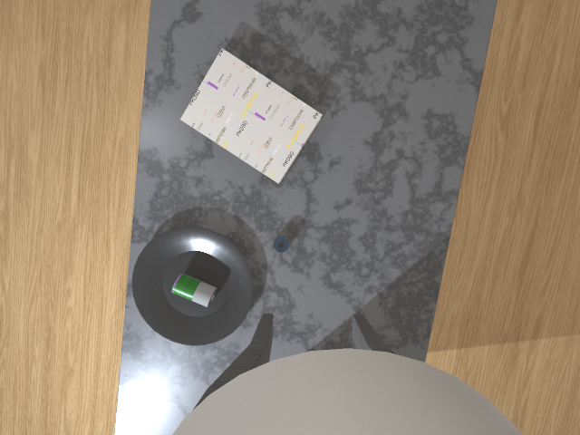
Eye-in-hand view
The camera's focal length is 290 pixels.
[request] Estimate how far from the lens the book at [251, 116] is.
A. 64 centimeters
B. 43 centimeters
[reply] B
[request] distance camera the battery at [194, 290]
A. 27 centimeters
B. 44 centimeters
[reply] B
[request] Next: the gear at [279, 246] or pixel [47, 1], which is closer to the camera?
A. pixel [47, 1]
B. the gear at [279, 246]
[reply] B
[request] Q: distance between the plate at [202, 265] and the battery at [194, 290]?
A. 11 centimeters
B. 7 centimeters
C. 4 centimeters
[reply] C
